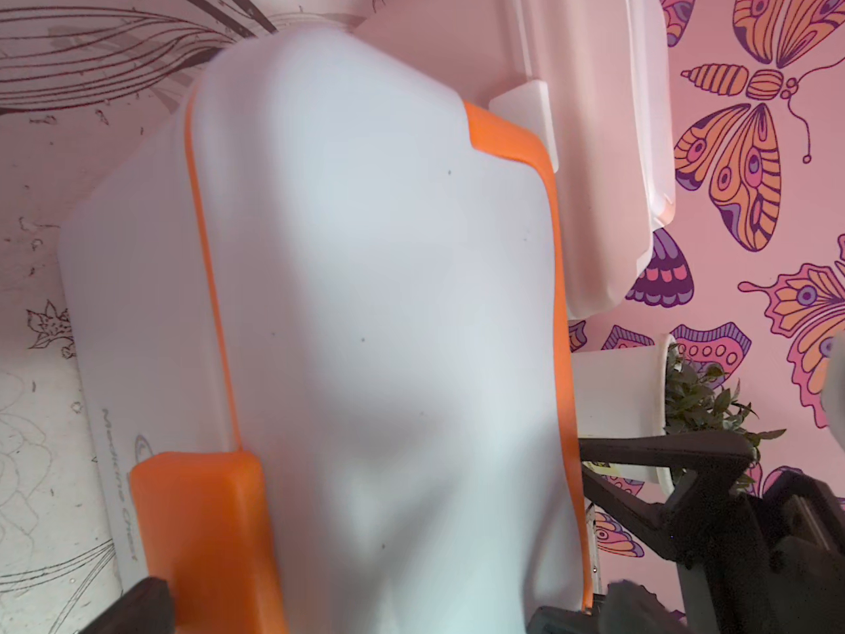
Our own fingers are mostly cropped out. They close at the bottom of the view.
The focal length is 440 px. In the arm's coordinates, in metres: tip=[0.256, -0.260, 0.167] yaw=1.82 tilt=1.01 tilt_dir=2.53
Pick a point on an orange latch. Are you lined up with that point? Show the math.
Orange latch: at (203, 555)
Spot straight below the gripper: (378, 601)
Error right in the picture: about -0.027 m
Error up in the picture: about 0.011 m
Picture right, in the arm's axes = (cos(yaw), sin(yaw)) = (cos(1.82), sin(1.82)) = (-0.247, 0.969)
Picture up, in the arm's axes = (-sin(yaw), cos(yaw)) = (-0.969, -0.247)
Move = error right * picture right + error up * picture up = -0.027 * (-0.247, 0.969) + 0.011 * (-0.969, -0.247) = (-0.004, -0.029) m
Target = tip + move = (0.256, -0.260) + (-0.004, -0.029) = (0.252, -0.289) m
Distance to move = sqrt((-0.004)^2 + (-0.029)^2) = 0.029 m
Lined up (within 0.02 m)? 0.029 >= 0.02, so no
